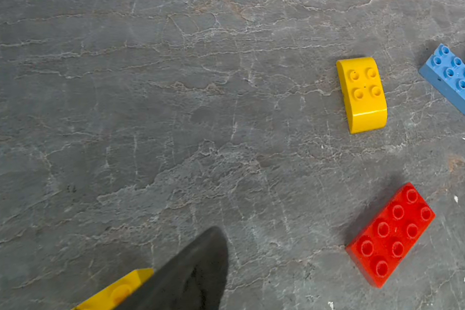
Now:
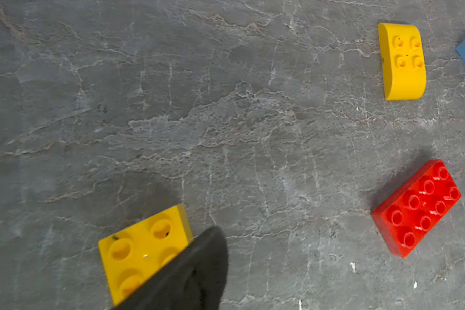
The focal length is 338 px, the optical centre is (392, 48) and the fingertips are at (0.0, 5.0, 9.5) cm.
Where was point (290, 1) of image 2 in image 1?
[247, 56]
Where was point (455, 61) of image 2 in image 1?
[419, 83]
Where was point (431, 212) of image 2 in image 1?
[404, 237]
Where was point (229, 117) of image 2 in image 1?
[194, 176]
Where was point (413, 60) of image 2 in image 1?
[370, 90]
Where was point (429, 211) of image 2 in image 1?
[402, 237]
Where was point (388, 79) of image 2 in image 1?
[349, 113]
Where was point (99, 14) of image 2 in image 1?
[65, 102]
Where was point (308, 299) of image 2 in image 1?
out of view
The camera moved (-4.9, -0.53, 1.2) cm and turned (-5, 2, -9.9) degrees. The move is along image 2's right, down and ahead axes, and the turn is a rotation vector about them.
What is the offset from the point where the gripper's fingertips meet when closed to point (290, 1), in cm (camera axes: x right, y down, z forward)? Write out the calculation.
Same point in image 1: (247, 56)
Lens distortion: small
Corrected for the turn = (247, 56) rotated by (5, -2, 9.9) degrees = (235, 0)
Disparity in x = 235 − 290 = -55 px
Pixels from centre = 235 − 392 = -157 px
Depth = (focal length × move right − pixels from centre × move ahead) ÷ disparity = (338 × (-4.9) − (-157) × 1.2) ÷ (-55) = (-1656.2 − (-188.4)) ÷ (-55) = -1467.8 ÷ (-55) = 26.7 cm
Right of the camera ≈ -8.1 cm
Down from the camera ≈ -3.5 cm
From the fingertips = (right, down, depth) − fingertips = (-8.1, -3.5, 26.7) − (0.0, 5.0, 9.5) = (-8.1, -8.5, 17.2) cm
Between the fingers? no
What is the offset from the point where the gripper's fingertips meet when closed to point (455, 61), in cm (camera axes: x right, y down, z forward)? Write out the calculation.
Same point in image 1: (419, 83)
Lens distortion: small
Corrected for the turn = (419, 83) rotated by (5, -2, 9.9) degrees = (403, 57)
Disparity in x = 403 − 455 = -52 px
Pixels from centre = 403 − 392 = 11 px
Depth = (focal length × move right − pixels from centre × move ahead) ÷ disparity = (338 × (-4.9) − 11 × 1.2) ÷ (-52) = (-1656.2 − 13.2) ÷ (-52) = -1669.4 ÷ (-52) = 32.1 cm
Right of the camera = (x − centre x) × depth ÷ focal length = (455 − 392) × 32.1 ÷ 338 = 6.0 cm
Down from the camera = (y − centre y) × depth ÷ focal length = (61 − 48) × 32.1 ÷ 338 = 1.2 cm
From the fingertips = (right, down, depth) − fingertips = (6.0, 1.2, 32.1) − (0.0, 5.0, 9.5) = (6.0, -3.8, 22.6) cm
Between the fingers? no
